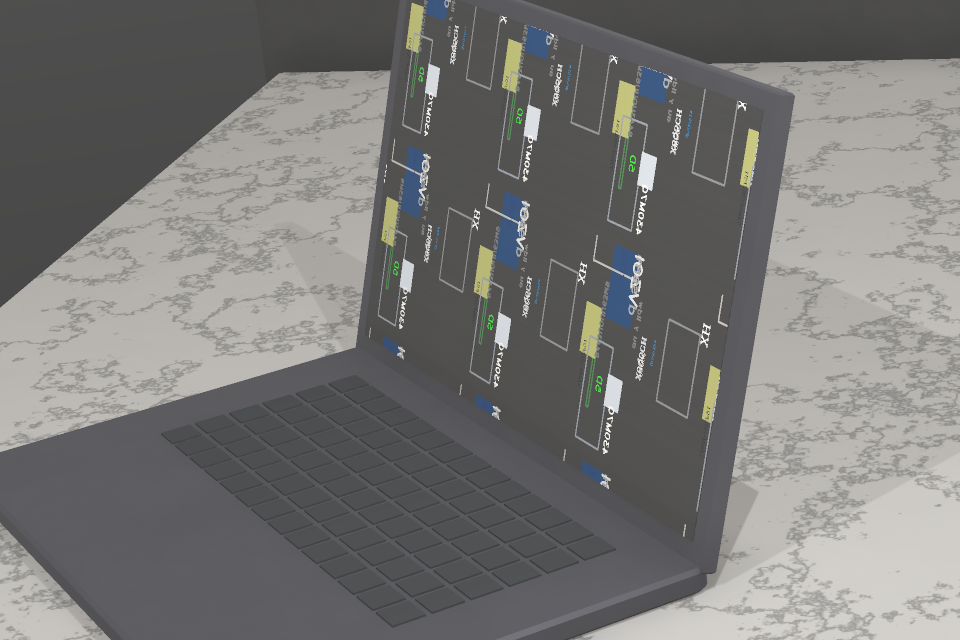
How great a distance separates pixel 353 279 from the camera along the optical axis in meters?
1.524

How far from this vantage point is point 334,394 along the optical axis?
4.359ft

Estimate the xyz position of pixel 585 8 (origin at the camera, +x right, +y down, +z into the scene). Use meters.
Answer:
(0.078, -0.229, 1.883)

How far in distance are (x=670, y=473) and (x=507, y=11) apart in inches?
10.23

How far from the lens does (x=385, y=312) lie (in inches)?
53.54

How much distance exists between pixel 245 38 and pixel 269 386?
3.775 metres

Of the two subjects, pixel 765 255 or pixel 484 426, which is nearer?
pixel 765 255

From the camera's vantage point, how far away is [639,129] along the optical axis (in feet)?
3.762

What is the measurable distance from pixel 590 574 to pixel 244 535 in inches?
6.81

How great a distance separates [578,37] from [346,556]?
0.263 metres

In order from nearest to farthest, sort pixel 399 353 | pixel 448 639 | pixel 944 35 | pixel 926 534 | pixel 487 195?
1. pixel 448 639
2. pixel 926 534
3. pixel 487 195
4. pixel 399 353
5. pixel 944 35

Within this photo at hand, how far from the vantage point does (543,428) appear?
1219mm

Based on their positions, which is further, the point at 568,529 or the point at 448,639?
the point at 568,529

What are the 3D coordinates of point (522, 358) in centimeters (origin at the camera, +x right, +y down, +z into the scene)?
(2.0, 1.9, 123.6)

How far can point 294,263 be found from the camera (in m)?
1.562

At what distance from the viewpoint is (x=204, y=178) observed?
1.741m

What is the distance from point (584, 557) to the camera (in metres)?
1.125
